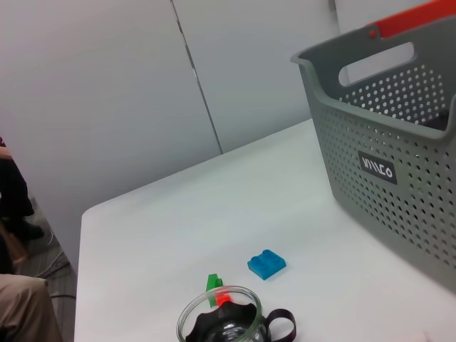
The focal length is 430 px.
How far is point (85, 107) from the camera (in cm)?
83.9
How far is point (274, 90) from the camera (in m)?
0.900
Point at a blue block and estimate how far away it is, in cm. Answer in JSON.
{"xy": [265, 265], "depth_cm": 48.7}
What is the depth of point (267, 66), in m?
0.877
